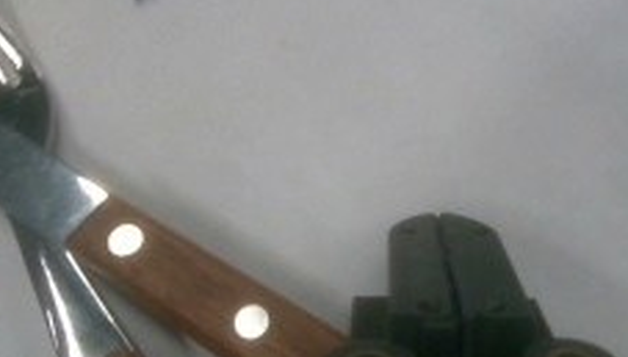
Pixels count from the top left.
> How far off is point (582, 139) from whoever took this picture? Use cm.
11.1 centimetres
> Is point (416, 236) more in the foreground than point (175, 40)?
yes
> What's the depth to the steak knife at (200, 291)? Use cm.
8.9 centimetres
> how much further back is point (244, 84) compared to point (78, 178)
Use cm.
2.9 centimetres
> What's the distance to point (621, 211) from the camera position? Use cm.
10.6 centimetres
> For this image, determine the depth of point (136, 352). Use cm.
10.3 centimetres
